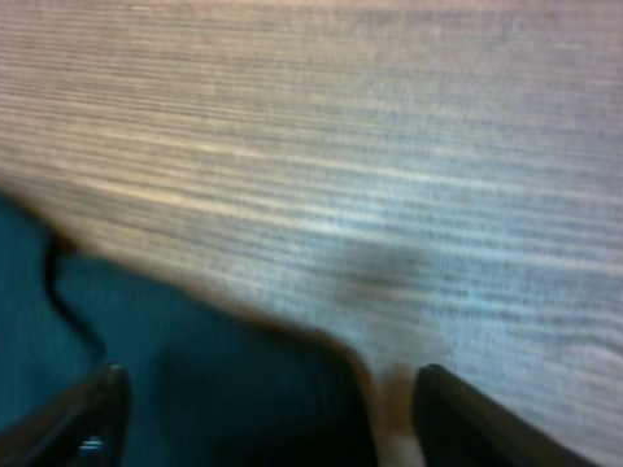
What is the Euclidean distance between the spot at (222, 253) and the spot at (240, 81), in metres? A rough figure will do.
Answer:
About 0.06 metres
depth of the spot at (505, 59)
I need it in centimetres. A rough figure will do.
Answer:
About 14 centimetres
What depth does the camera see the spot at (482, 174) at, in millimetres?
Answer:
About 133 millimetres
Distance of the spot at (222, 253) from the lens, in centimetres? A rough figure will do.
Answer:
About 14 centimetres
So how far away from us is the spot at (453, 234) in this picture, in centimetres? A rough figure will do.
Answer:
About 13 centimetres
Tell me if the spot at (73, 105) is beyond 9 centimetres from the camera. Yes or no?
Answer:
Yes
